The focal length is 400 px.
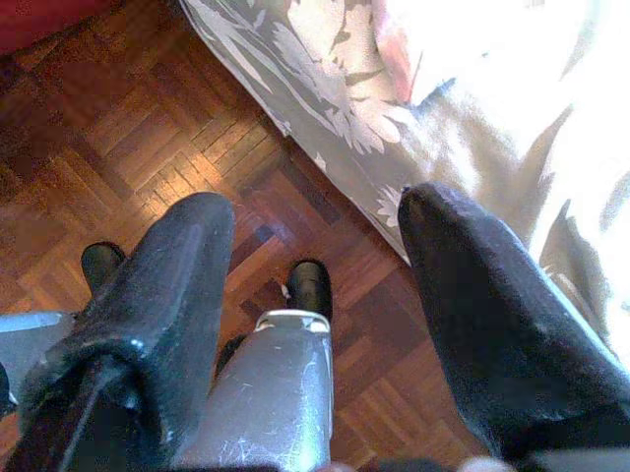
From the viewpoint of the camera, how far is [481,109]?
0.728 ft

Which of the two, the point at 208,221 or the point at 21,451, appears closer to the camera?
the point at 21,451

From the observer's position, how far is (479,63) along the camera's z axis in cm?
21.4

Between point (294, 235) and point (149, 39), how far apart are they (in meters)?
0.39

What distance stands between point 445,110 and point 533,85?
4.7 centimetres

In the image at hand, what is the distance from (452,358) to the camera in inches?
2.98

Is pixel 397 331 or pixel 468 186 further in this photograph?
pixel 397 331

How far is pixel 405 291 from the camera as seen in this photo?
2.191ft

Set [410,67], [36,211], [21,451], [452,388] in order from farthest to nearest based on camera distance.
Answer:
[36,211] → [410,67] → [452,388] → [21,451]

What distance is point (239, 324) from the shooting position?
2.205 ft

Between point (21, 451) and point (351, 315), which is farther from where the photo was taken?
point (351, 315)

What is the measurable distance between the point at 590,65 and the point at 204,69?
560 millimetres

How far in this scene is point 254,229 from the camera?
0.66 metres

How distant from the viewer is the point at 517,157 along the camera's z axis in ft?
0.73

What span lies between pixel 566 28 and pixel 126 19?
2.114 ft

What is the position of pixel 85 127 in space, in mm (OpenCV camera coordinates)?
(-373, -173, 638)

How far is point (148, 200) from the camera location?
64.8cm

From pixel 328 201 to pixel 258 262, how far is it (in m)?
0.15

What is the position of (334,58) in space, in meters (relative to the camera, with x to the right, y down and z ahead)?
(0.012, -0.107, 0.241)

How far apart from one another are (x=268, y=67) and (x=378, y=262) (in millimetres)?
411

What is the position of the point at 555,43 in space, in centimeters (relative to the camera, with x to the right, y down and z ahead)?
(12.9, -10.1, 20.9)

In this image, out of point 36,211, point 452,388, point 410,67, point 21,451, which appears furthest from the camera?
point 36,211

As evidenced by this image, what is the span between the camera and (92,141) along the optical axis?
64.0 centimetres
